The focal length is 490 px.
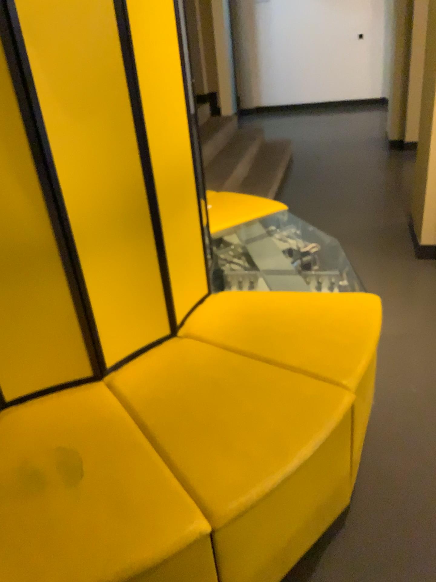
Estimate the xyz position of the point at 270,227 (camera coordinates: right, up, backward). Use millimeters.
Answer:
(265, 285, -2438)

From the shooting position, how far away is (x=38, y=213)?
1.17 m

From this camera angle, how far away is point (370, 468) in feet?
5.40

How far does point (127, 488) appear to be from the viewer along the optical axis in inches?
40.9

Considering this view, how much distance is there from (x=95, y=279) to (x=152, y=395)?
1.14 feet

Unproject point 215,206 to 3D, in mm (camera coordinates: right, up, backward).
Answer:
(-7, 412, -2598)

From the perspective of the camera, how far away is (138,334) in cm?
148

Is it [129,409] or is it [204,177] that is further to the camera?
[204,177]

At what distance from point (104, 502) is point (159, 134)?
0.95m

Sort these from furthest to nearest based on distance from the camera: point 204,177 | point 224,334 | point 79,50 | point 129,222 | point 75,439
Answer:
point 204,177, point 224,334, point 129,222, point 75,439, point 79,50

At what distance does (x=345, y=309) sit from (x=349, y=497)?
59cm

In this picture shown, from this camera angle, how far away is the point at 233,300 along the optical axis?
171 cm

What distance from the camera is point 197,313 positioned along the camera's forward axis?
166 centimetres

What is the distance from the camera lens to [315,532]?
1.35 metres

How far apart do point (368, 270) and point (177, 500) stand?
85.6 inches

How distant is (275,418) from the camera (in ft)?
3.89

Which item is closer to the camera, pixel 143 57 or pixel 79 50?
pixel 79 50

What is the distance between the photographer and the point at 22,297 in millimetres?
1241

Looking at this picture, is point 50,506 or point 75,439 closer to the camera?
point 50,506

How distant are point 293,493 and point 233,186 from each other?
3109 millimetres

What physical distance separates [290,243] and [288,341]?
0.90 metres

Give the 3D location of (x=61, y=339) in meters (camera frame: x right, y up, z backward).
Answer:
(-0.42, -0.15, -1.34)

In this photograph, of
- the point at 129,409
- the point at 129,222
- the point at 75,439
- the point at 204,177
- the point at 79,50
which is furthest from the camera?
the point at 204,177
